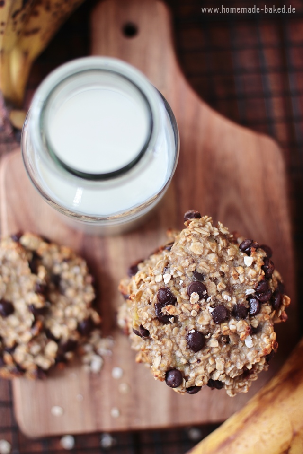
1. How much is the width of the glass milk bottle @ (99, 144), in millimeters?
Roughly 75 mm
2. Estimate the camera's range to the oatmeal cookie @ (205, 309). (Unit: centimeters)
Roughly 30.6 cm
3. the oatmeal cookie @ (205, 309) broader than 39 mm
Yes
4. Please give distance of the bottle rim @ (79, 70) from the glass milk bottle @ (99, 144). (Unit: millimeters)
Roughly 37 mm
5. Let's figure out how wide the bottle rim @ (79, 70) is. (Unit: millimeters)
Roughly 59 mm
